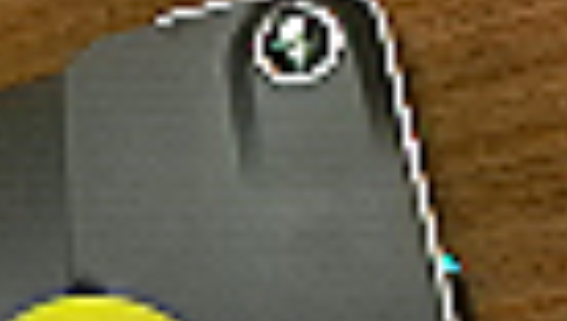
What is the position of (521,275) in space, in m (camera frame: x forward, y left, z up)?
(0.595, -0.173, -0.087)

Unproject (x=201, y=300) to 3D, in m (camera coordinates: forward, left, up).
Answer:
(0.464, 0.051, -0.088)

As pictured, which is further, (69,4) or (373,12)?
(69,4)

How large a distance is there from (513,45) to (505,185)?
12.2 cm

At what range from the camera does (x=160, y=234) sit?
486 mm

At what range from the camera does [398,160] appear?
47.4cm

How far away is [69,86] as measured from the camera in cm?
54.6

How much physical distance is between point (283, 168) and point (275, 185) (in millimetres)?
12

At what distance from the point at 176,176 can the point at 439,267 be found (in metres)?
0.175

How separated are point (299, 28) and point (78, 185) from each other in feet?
0.605

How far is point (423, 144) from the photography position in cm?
61.2

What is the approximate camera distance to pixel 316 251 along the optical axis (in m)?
0.460

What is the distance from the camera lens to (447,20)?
684 millimetres

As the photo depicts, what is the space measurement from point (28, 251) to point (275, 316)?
20.9 cm

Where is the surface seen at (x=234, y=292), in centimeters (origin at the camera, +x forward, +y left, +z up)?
(46.1, 3.1, -8.2)

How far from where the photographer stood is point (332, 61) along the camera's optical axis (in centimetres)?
50.3

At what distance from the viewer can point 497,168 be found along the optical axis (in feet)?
2.104

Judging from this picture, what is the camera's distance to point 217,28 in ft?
1.750

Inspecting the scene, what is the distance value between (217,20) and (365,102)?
12.4 centimetres
